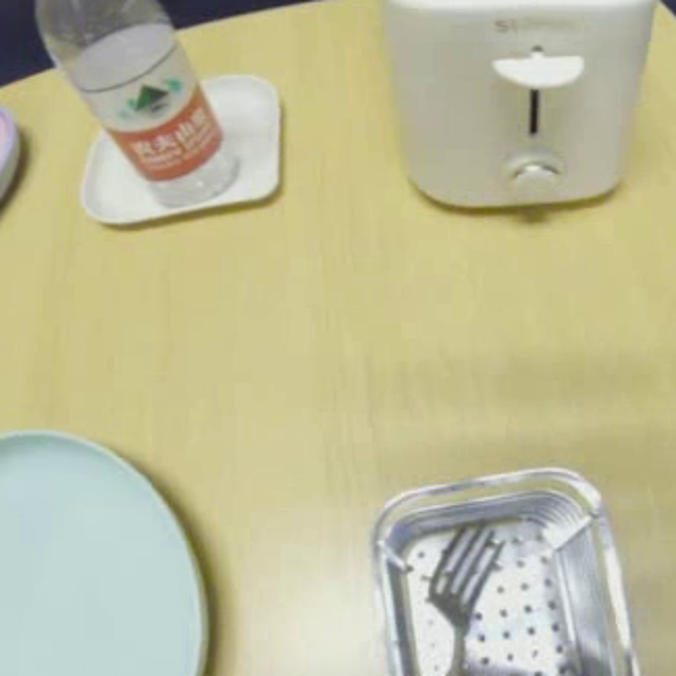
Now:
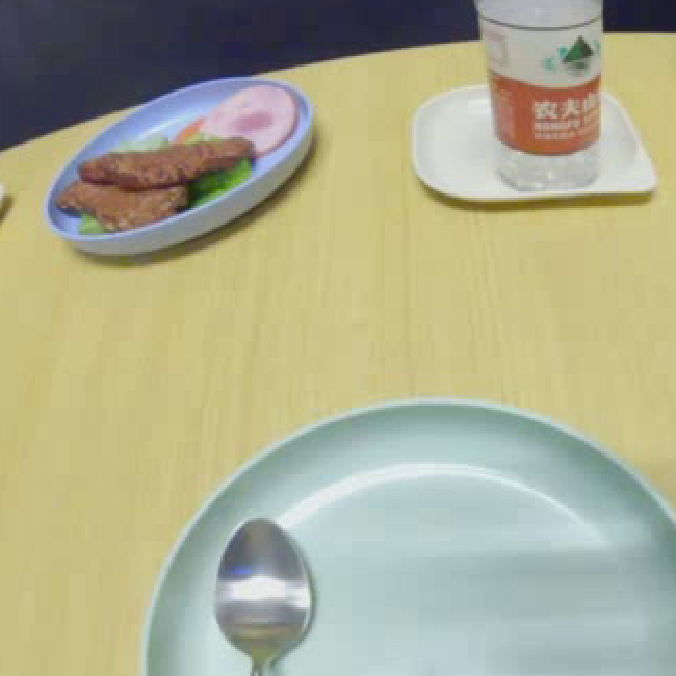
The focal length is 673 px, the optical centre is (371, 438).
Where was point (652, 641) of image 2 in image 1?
[180, 612]
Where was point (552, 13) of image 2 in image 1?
[121, 69]
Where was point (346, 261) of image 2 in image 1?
[21, 290]
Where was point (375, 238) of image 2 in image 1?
[48, 265]
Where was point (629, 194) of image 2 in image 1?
[249, 201]
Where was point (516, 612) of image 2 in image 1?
[95, 585]
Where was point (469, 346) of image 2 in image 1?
[90, 367]
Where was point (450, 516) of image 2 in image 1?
[55, 514]
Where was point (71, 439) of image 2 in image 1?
out of view
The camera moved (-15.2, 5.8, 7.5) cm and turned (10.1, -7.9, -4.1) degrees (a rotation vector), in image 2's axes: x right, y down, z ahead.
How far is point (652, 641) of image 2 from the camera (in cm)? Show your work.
Match in image 1: (180, 612)
Lens distortion: too large to triangulate
Depth by eye ≈ 20.6 cm
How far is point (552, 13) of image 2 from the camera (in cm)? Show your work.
Match in image 1: (121, 69)
Lens distortion: too large to triangulate
Depth by eye ≈ 23.6 cm
